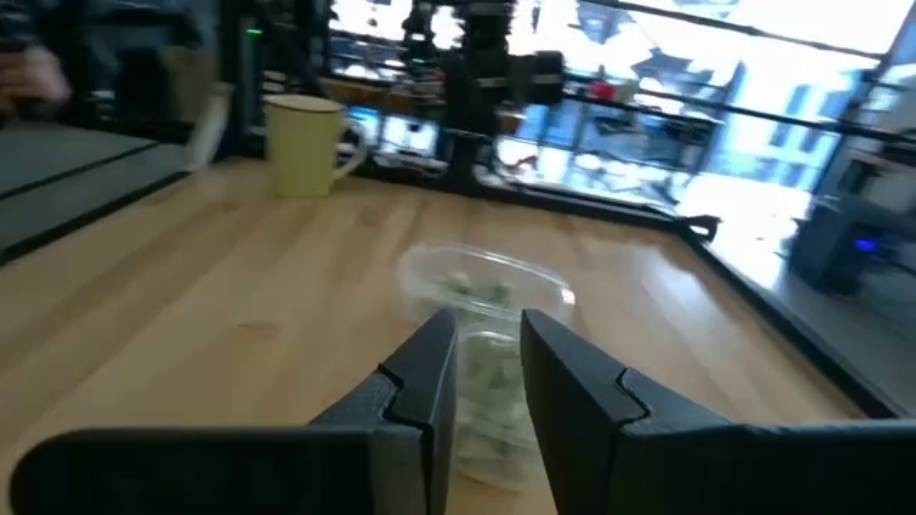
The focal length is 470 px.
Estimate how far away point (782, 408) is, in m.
0.380
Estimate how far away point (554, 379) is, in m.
0.085
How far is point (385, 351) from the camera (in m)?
0.360
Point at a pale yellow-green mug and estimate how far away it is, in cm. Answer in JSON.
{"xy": [307, 119], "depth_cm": 56.1}
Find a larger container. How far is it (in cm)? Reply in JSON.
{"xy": [460, 278], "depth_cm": 42.0}
